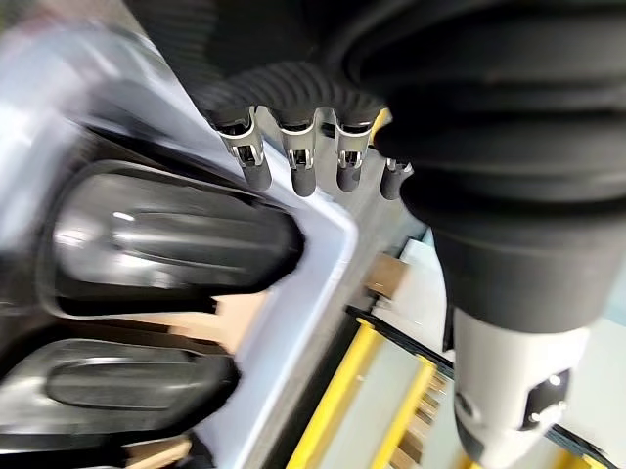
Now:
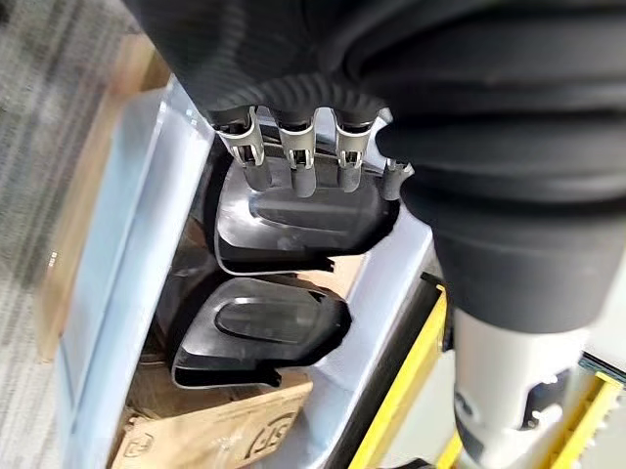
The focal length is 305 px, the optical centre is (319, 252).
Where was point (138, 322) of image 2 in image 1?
out of view
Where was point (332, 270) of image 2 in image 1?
[218, 314]
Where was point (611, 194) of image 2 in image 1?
on the gripper
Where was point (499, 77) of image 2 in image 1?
on the gripper
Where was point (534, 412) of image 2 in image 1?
on the gripper
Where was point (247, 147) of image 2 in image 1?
on the gripper
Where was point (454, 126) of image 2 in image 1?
on the gripper
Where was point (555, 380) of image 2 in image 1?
on the gripper
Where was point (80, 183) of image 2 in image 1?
out of view
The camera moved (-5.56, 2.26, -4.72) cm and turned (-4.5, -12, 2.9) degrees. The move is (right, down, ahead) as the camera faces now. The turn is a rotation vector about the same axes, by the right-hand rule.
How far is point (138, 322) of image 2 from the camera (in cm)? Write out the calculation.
Match in image 1: out of view, so can't triangulate
Depth by eye: about 21.9 cm
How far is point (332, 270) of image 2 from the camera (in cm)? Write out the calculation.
Match in image 1: (218, 314)
Lens distortion: small
Without the rotation = (218, 314) rotated by (4.5, 12, -2.9) degrees = (288, 290)
Disparity in x = 288 - 332 = -44 px
Pixels from centre = 288 - 319 = -31 px
Depth = (focal length * move right - pixels from centre * move ahead) / disparity = (305 * (-5.56) - (-31) * (-4.72)) / (-44) = (-1695.8 - 146.32) / (-44) = -1842.12 / (-44) = 41.9 cm
